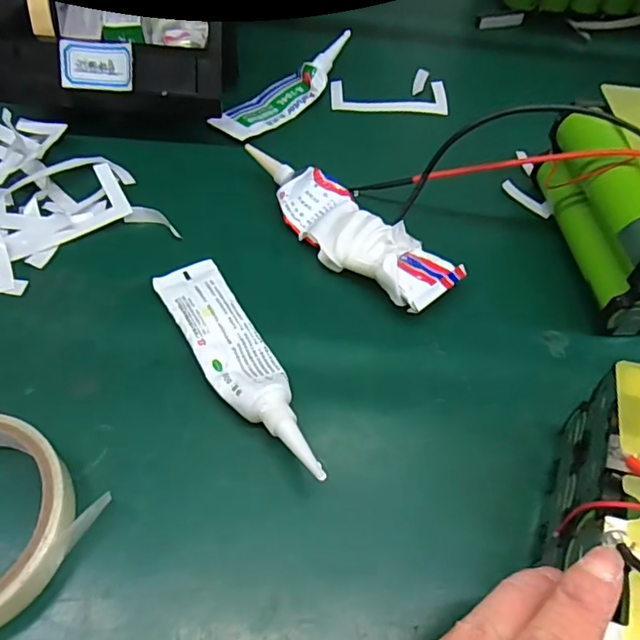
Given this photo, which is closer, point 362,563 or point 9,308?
point 362,563

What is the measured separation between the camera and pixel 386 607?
0.237m

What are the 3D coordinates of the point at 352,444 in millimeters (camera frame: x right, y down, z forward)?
(16, 63, 280)

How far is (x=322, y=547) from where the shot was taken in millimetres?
250

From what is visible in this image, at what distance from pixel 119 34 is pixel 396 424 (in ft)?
1.090

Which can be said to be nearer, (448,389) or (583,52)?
(448,389)

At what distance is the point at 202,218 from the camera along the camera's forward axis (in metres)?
0.361

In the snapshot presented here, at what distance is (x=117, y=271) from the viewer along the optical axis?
1.095ft

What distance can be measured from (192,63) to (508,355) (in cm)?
28.2

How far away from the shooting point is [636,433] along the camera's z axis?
0.210m

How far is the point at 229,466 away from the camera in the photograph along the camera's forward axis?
10.43 inches

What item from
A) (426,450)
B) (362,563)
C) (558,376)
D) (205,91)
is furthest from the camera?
(205,91)

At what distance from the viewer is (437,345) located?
322 mm

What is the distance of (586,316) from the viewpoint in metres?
0.339

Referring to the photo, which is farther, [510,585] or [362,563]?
[362,563]

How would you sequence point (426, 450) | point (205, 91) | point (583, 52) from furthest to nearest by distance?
point (583, 52)
point (205, 91)
point (426, 450)

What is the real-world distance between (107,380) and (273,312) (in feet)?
0.320

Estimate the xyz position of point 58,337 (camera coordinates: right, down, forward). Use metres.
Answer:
(-0.145, 0.010, 0.305)

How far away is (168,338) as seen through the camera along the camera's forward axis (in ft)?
1.000

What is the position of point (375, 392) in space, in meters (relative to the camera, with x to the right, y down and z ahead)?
(0.030, 0.040, 0.301)

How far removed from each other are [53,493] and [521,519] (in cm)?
21.5

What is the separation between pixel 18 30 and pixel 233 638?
39.0cm
